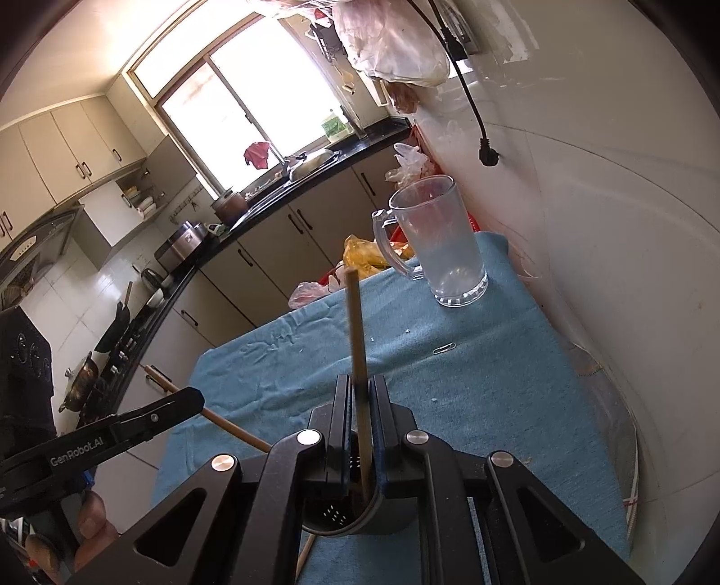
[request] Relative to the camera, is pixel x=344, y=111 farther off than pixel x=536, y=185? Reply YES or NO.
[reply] YES.
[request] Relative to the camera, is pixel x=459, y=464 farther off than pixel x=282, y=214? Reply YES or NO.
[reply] NO.
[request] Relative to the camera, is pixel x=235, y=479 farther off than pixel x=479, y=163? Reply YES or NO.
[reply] NO.
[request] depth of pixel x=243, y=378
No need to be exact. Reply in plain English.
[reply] I'd estimate 0.47 metres.
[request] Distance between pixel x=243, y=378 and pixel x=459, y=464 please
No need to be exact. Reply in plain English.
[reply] I get 0.47 metres.
